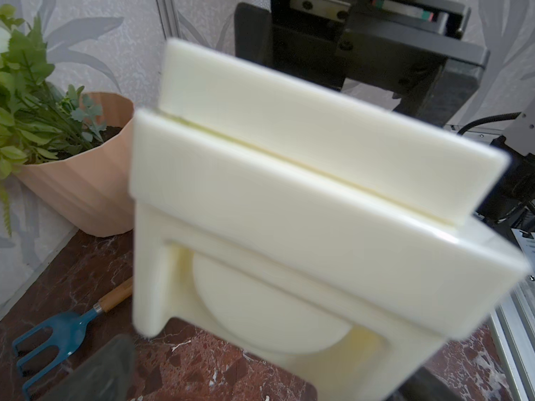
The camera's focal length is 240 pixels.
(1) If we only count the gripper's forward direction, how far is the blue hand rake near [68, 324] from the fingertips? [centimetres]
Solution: 17.0 cm
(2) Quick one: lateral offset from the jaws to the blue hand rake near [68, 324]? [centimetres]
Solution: left 25.7 cm
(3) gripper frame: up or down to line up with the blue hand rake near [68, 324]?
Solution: down
